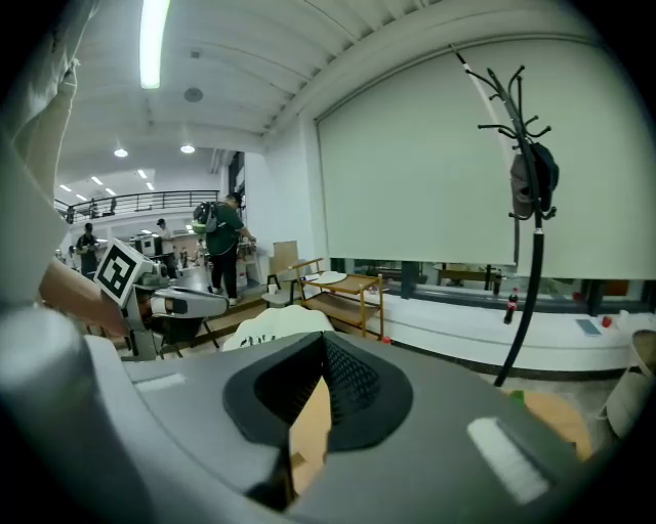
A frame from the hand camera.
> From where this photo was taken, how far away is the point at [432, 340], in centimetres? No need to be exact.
~91 centimetres.
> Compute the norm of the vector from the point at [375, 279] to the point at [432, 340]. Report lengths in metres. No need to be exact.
~0.63 metres.
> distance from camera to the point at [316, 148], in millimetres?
~1686 millimetres.
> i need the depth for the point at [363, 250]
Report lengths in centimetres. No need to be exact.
~149 centimetres.
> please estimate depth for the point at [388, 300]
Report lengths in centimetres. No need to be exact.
~131 centimetres.
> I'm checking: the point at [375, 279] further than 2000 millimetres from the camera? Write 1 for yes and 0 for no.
0
